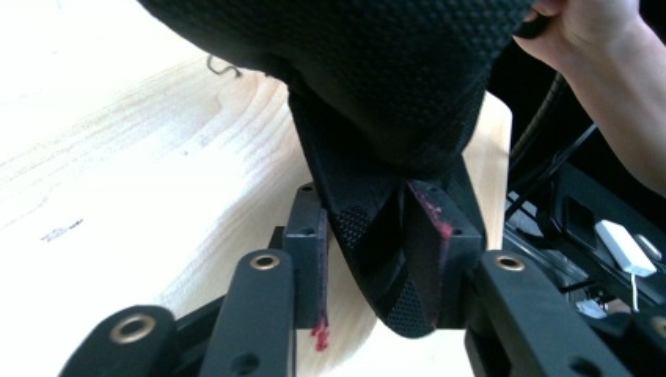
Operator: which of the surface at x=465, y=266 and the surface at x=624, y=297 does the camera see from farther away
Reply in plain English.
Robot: Comparing how far the surface at x=465, y=266 and the surface at x=624, y=297 are from the camera, the farther is the surface at x=624, y=297.
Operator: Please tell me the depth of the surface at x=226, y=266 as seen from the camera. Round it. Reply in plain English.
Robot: The surface at x=226, y=266 appears at a camera distance of 8 in.
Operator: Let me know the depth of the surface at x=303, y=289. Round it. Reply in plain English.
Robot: The distance between the lens and the surface at x=303, y=289 is 3 in.
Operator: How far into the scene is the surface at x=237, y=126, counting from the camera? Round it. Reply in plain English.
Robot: The camera depth at the surface at x=237, y=126 is 10 in.
